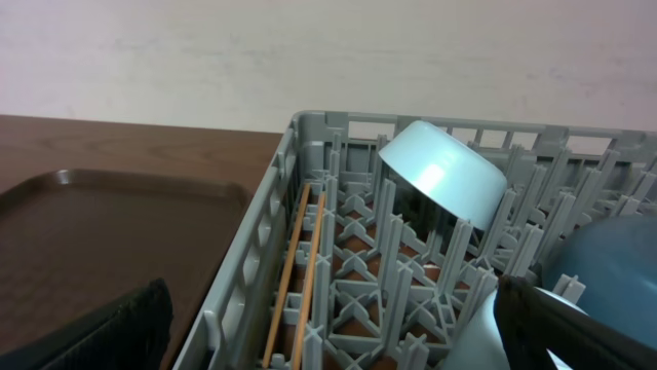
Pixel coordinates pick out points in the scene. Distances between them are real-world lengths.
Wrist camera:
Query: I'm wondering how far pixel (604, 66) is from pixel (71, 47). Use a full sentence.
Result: Measured point to point, pixel (71, 47) and pixel (604, 66) are 90.0 centimetres apart.
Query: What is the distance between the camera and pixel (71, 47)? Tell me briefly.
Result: The camera sees pixel (71, 47) at a depth of 58.8 centimetres.
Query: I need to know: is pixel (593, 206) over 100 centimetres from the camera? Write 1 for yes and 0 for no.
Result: 0
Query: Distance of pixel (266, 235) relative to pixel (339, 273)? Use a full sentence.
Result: A string stretched from pixel (339, 273) to pixel (266, 235) would measure 8.7 centimetres.
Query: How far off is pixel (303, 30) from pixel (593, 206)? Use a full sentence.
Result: Taking depth into account, pixel (593, 206) and pixel (303, 30) are 48.2 centimetres apart.
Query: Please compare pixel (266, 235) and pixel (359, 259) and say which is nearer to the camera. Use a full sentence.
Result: The nearer to the camera, of pixel (266, 235) and pixel (359, 259), is pixel (266, 235).
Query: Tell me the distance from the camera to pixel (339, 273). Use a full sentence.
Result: The estimated depth of pixel (339, 273) from the camera is 30.8 centimetres.
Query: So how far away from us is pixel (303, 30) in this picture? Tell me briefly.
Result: The distance between the lens and pixel (303, 30) is 53.9 centimetres.
